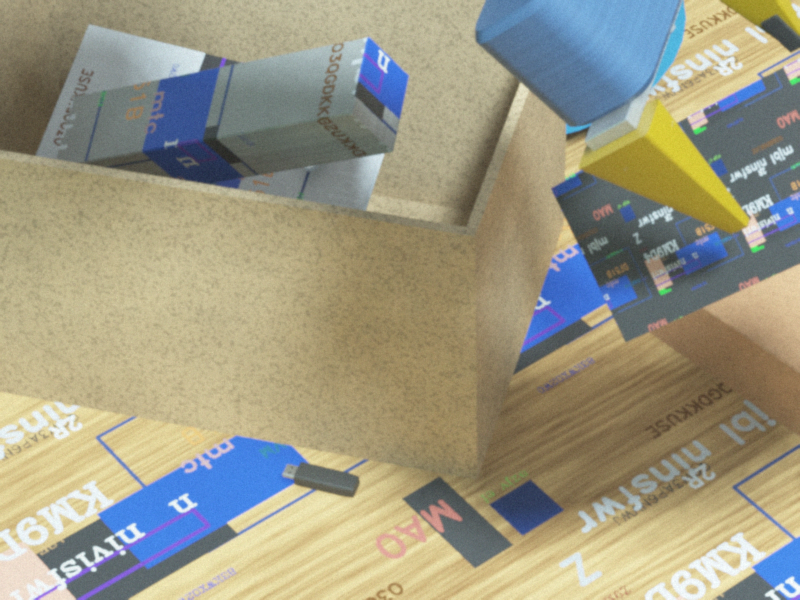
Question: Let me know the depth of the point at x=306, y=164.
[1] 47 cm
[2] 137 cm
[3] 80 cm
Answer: [2] 137 cm

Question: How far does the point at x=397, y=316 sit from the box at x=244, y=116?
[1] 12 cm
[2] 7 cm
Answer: [1] 12 cm

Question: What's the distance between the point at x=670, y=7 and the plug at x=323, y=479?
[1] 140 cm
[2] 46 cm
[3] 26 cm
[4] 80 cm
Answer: [2] 46 cm

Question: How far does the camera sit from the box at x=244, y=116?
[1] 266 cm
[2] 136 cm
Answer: [2] 136 cm

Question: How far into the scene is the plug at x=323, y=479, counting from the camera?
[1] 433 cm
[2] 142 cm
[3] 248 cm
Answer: [2] 142 cm

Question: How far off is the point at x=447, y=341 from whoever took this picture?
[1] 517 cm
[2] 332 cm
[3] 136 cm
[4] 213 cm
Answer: [3] 136 cm

